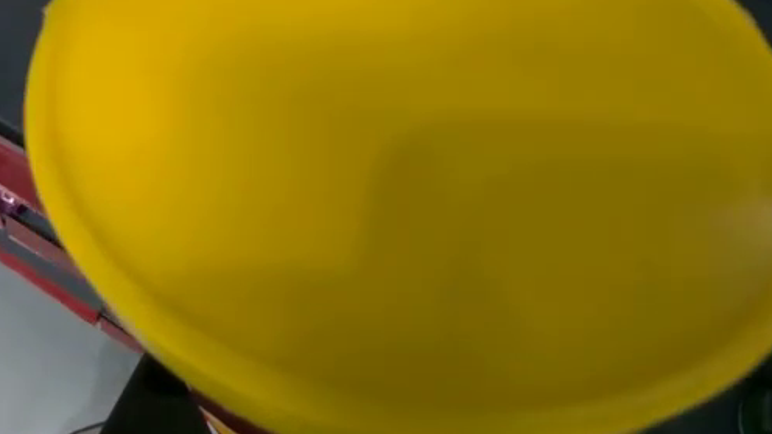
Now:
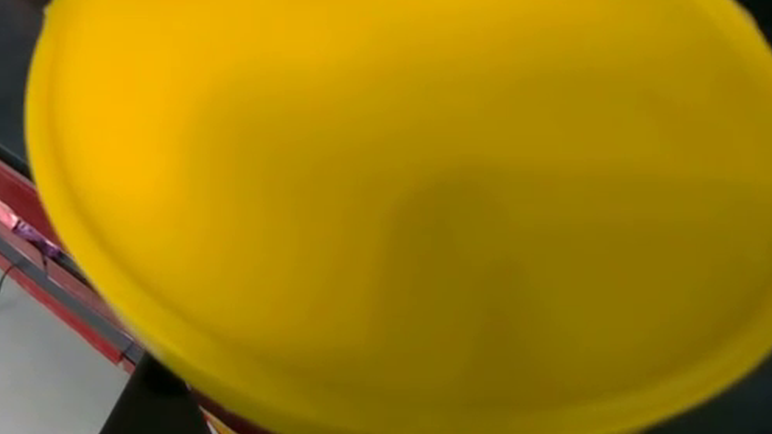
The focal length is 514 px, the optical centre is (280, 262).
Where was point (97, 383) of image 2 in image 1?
[76, 347]
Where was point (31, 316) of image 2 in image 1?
[0, 282]
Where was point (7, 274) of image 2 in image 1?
out of view
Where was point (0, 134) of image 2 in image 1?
out of view
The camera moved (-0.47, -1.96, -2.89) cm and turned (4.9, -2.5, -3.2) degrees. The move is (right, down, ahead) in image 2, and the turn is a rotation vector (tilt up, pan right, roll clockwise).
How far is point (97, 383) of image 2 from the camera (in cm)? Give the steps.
In image 1: (76, 347)
Lens distortion: small
Without the rotation = (76, 347) rotated by (-4.9, 2.5, 3.2) degrees = (93, 380)
Disparity in x = 93 - 97 = -4 px, too small to triangulate
Depth by eye: about 127.8 cm
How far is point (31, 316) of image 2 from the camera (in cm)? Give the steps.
In image 1: (0, 282)
Lens distortion: small
Without the rotation = (0, 282) rotated by (-4.9, 2.5, 3.2) degrees = (25, 310)
Disparity in x = 25 - 31 = -6 px, too small to triangulate
Depth by eye: about 139.8 cm
